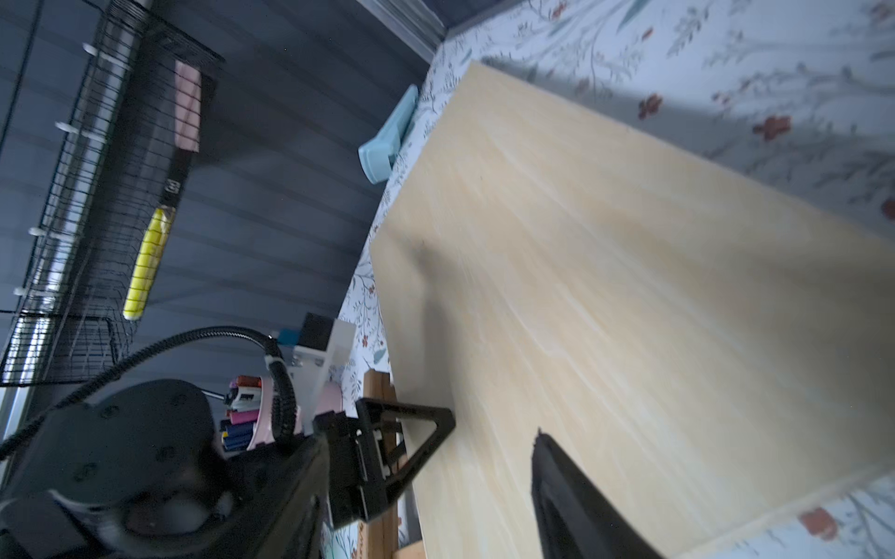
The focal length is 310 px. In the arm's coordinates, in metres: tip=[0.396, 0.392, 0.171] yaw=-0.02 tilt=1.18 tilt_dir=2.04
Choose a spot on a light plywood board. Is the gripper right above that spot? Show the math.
Light plywood board: pixel (620, 299)
Spot straight below the gripper: (598, 455)
Gap right in the picture: about 0.028 m
Gap up in the picture: about 0.071 m
Picture right, in the arm's axes = (cos(yaw), sin(yaw)) = (cos(-0.02), sin(-0.02)) = (1.000, -0.020)
Picture up, in the arm's axes = (-sin(yaw), cos(yaw)) = (0.020, 1.000)
Move = gap right * picture right + gap up * picture up = 0.028 * (1.000, -0.020) + 0.071 * (0.020, 1.000) = (0.029, 0.070) m
Goal = tip + move = (0.396, 0.392) + (0.029, 0.070) = (0.425, 0.462) m
Distance to move = sqrt(0.029^2 + 0.070^2) = 0.076 m
Lined up (within 0.02 m)? 0.076 >= 0.02, so no
